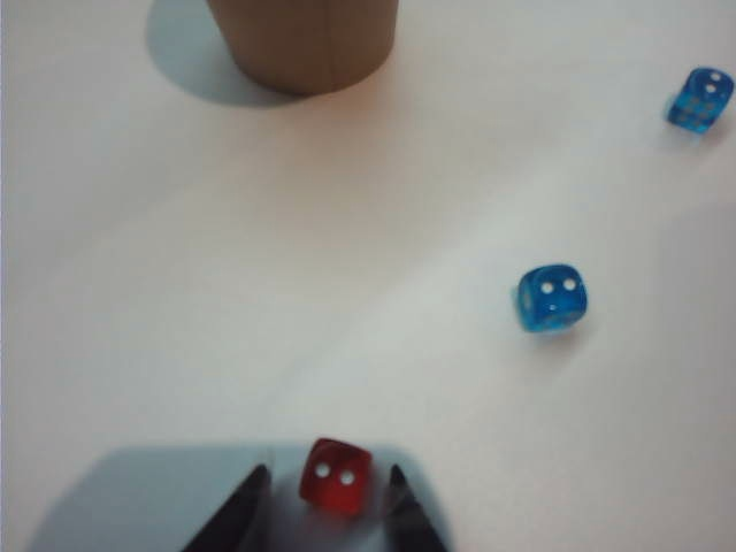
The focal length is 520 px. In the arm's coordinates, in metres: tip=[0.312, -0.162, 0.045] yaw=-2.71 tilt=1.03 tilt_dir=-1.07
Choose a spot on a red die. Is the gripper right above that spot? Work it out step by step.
Red die: at (337, 475)
Going straight down, the gripper lands at: (328, 487)
Gap right in the picture ~ 0.001 m
Gap up in the picture ~ 0.002 m
Picture right, in the arm's axes = (cos(yaw), sin(yaw)) = (cos(-2.71), sin(-2.71)) = (-0.908, -0.418)
Picture up, in the arm's axes = (-sin(yaw), cos(yaw)) = (0.418, -0.908)
Move = gap right * picture right + gap up * picture up = 0.001 * (-0.908, -0.418) + 0.002 * (0.418, -0.908) = (0.000, -0.002) m
Target = tip + move = (0.312, -0.162) + (0.000, -0.002) = (0.312, -0.164) m
Distance to move = sqrt(0.000**2 + (-0.002)**2) = 0.002 m
Lined up (within 0.02 m)? 0.002 < 0.02, so yes
